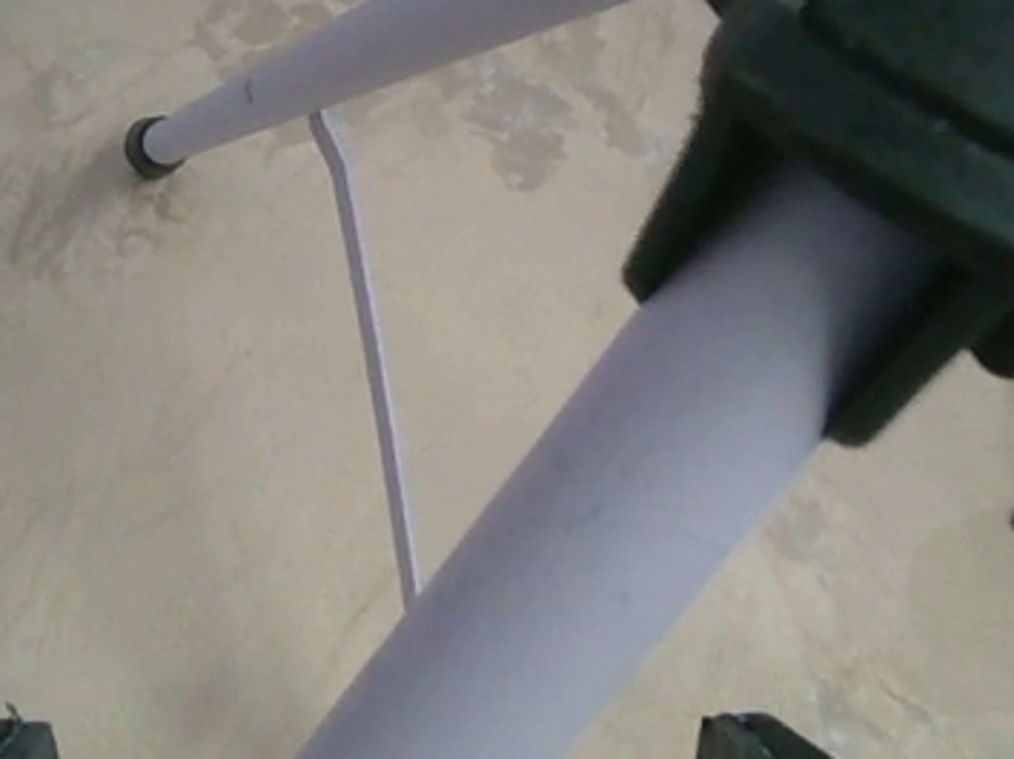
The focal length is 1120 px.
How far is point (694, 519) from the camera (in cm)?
6.2
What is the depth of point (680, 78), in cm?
45.7
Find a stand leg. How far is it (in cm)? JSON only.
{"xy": [691, 425], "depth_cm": 6.0}
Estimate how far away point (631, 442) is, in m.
0.062
